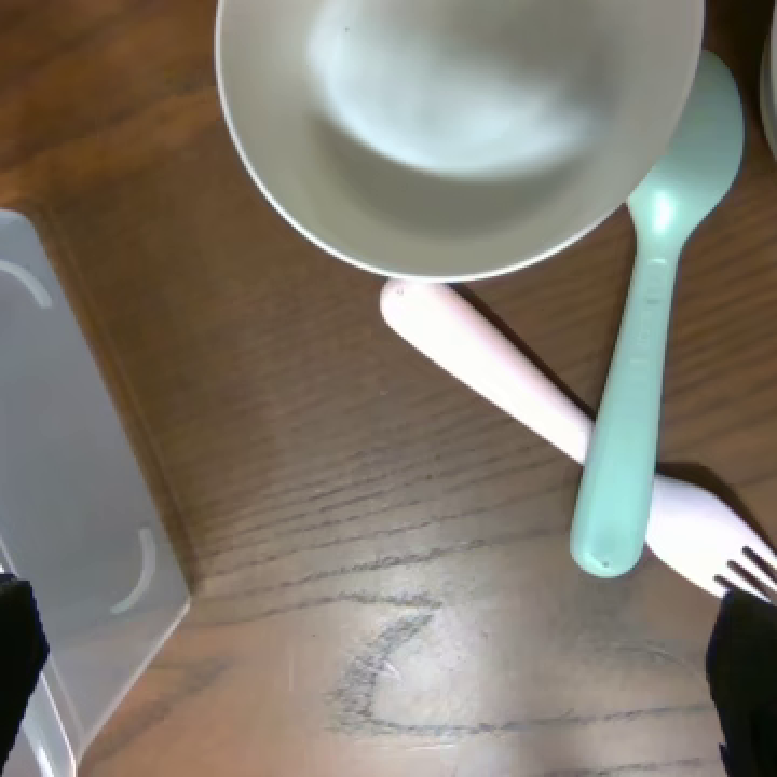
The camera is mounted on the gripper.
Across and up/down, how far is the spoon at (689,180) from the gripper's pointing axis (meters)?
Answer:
0.093 meters to the right / 0.042 meters up.
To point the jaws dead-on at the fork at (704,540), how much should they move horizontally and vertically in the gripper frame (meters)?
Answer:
0.105 meters to the right / 0.063 meters down.
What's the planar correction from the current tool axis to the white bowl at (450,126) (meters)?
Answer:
0.025 meters to the right / 0.054 meters up.
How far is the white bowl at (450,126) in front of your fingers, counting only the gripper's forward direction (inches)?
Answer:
6.3 inches.
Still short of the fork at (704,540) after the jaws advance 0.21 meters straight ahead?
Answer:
No.
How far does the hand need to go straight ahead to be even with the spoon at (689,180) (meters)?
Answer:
0.136 meters.
